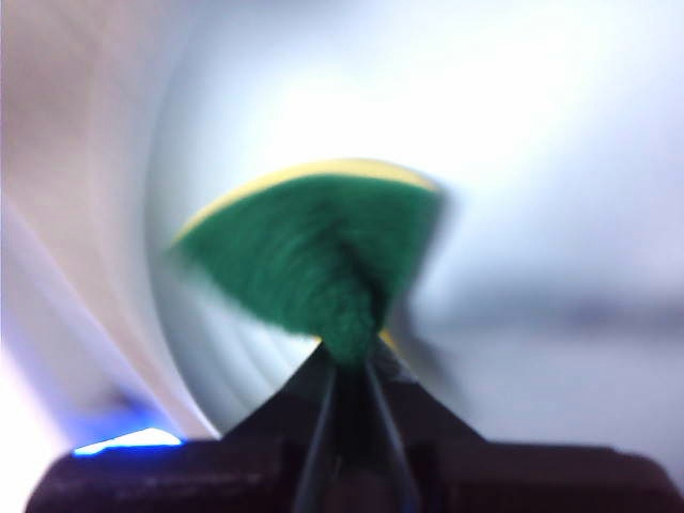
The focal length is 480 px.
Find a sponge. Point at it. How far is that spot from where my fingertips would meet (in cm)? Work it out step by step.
Where the fingertips would meet: at (350, 348), depth ~ 13.4 cm
Sponge: at (361, 232), depth ~ 18.7 cm
Forward = object depth - fingertip depth = 18.7 - 13.4 = 5.3 cm
Right of the fingertips ~ 0.4 cm
Down from the fingertips ~ -3.5 cm
Straight-line distance = sqrt(forward**2 + right**2 + down**2) = sqrt(5.3**2 + 0.4**2 + (-3.5)**2) = 6.4 cm
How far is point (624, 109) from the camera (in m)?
0.14
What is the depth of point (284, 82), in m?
0.18
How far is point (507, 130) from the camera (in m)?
0.16
